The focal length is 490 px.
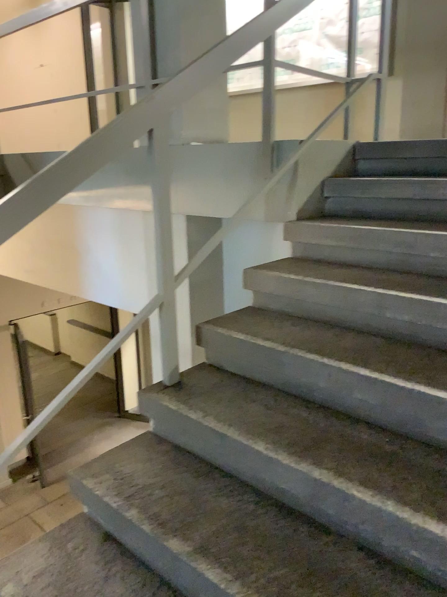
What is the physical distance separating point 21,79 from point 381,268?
3.10 m

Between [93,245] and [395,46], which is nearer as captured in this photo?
[395,46]

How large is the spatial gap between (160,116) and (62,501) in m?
1.27

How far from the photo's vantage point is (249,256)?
2.83 metres

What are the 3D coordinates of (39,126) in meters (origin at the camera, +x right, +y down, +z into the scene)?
(-1.26, -1.14, 3.40)

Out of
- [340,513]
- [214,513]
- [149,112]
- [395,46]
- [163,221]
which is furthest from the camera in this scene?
[395,46]

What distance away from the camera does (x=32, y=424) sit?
138cm

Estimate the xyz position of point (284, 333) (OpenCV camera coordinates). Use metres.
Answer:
(0.22, 0.15, 1.74)

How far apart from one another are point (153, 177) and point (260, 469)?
93 centimetres

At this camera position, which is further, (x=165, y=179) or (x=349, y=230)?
(x=349, y=230)

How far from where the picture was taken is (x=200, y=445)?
1.51m

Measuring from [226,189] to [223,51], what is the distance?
84cm

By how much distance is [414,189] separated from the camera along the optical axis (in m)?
2.13

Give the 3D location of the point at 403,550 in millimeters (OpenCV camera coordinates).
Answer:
(400, 573, 1099)

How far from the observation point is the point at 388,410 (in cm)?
138

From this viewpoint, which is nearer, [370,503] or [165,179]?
[370,503]

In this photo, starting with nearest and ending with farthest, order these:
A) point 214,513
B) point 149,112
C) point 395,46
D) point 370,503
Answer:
point 370,503 → point 214,513 → point 149,112 → point 395,46

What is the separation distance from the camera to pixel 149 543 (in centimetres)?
129

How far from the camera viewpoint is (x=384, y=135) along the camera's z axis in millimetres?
2547

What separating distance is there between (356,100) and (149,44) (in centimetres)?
112

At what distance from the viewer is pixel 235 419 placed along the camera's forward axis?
4.85ft

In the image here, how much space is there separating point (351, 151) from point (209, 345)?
4.09ft

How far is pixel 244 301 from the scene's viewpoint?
3.00 meters
